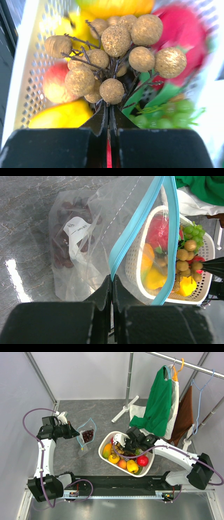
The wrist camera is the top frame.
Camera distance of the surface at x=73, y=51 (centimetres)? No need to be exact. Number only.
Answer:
14
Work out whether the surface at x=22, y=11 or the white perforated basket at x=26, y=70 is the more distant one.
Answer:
surface at x=22, y=11
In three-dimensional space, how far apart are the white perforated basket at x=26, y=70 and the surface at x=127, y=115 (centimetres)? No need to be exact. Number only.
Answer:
15
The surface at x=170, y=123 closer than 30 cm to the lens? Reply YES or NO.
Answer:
YES
